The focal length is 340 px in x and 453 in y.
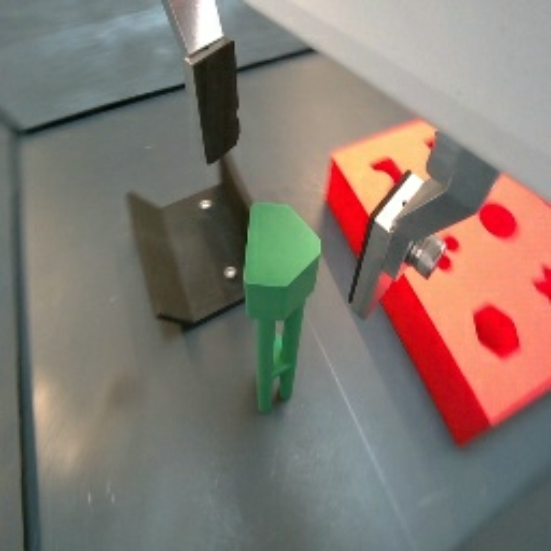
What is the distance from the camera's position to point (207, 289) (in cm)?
32.5

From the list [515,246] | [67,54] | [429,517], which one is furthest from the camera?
[67,54]

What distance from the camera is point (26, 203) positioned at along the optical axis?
1.236 feet

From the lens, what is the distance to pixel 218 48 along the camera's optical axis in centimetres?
13.6

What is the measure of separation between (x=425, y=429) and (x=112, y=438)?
0.256 m

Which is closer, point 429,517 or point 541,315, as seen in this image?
point 429,517

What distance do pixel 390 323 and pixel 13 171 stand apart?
443 mm

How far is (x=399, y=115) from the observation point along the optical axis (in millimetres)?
463

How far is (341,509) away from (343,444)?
3.6 centimetres

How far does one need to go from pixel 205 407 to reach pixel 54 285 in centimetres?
18.3

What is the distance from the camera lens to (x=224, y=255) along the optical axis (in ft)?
1.129

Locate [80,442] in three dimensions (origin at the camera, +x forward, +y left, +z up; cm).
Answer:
(26.7, 15.1, -10.0)

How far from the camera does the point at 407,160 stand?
0.348m

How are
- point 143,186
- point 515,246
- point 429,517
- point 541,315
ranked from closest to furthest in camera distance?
point 429,517, point 541,315, point 515,246, point 143,186

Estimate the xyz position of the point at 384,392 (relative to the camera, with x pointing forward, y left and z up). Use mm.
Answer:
(291, -100, -77)

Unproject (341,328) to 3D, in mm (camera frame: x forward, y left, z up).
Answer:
(317, -68, -37)

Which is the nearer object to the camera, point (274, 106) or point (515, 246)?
point (515, 246)

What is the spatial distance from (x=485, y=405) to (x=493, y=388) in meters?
0.014

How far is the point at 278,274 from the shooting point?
16.0 cm

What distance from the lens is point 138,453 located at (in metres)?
0.265

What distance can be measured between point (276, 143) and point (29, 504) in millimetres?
368

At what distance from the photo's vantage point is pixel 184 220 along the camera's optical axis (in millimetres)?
362

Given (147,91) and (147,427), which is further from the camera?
(147,91)
